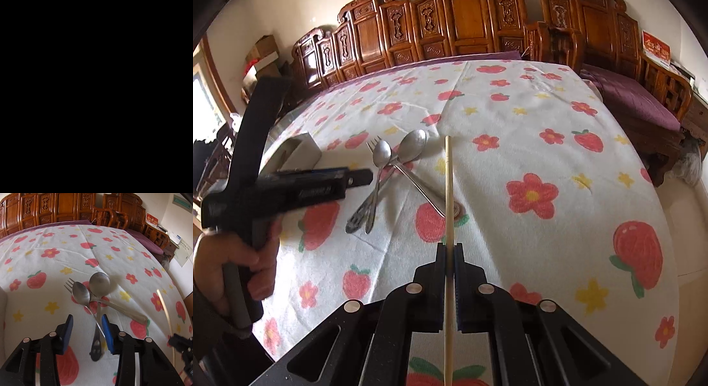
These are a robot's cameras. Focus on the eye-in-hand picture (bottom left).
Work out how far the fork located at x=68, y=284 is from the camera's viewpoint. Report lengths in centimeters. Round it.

18 centimeters

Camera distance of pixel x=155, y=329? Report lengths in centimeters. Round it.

16 centimeters

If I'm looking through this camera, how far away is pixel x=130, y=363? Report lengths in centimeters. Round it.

4 centimeters

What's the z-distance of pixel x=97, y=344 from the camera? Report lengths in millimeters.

124 millimeters

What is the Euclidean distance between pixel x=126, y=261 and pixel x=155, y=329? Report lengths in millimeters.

210 millimeters

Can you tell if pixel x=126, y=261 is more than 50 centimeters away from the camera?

nope

